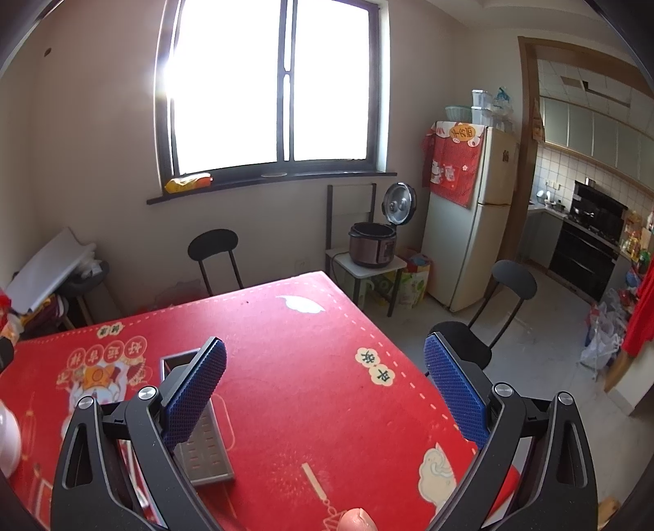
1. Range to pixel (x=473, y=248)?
That's 1461 mm.
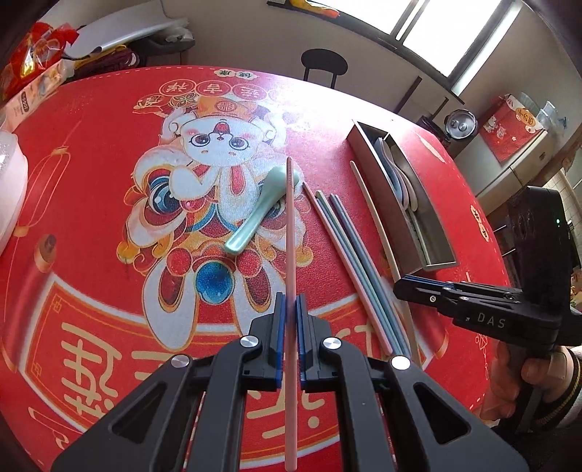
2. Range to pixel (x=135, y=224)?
That's 185 mm.
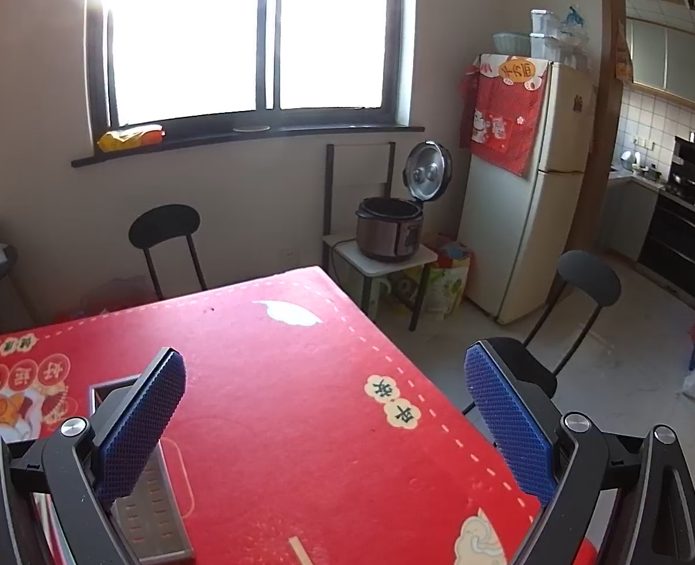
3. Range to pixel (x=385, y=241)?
That's 1408 mm.
